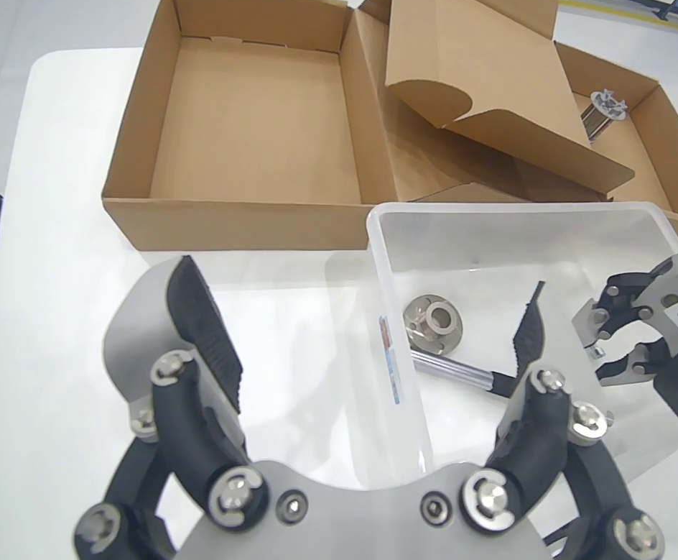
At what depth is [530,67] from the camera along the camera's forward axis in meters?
0.41

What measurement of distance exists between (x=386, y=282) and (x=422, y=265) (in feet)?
0.41

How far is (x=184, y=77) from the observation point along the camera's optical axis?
15.40 inches

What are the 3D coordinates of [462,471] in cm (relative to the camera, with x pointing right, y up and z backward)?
(2.4, -3.7, -6.6)

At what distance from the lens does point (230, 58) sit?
0.42 m

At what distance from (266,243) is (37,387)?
0.21 metres

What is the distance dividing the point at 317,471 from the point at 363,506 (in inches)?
8.95

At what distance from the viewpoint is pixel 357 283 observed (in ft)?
1.08

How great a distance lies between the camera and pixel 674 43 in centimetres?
221.2

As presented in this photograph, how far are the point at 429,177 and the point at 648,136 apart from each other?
1.563ft

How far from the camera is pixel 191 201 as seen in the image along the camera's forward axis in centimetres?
25.2

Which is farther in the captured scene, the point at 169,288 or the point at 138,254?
the point at 138,254

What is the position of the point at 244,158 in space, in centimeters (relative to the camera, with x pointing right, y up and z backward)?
(-10.1, 13.0, -36.4)

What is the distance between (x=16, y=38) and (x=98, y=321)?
162.8 centimetres

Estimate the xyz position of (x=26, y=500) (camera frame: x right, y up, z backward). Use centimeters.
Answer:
(-21.3, -15.1, -22.3)

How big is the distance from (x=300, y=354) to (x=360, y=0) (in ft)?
6.18

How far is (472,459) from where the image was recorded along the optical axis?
0.939ft

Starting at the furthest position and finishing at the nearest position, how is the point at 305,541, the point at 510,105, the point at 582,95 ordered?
1. the point at 582,95
2. the point at 510,105
3. the point at 305,541

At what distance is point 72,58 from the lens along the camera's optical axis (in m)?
0.37

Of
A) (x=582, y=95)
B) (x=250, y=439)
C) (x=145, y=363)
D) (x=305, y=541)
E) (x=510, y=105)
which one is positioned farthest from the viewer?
(x=582, y=95)

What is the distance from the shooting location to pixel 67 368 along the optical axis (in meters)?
0.26

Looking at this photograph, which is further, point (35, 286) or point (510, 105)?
point (510, 105)

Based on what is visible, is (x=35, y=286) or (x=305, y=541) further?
(x=35, y=286)
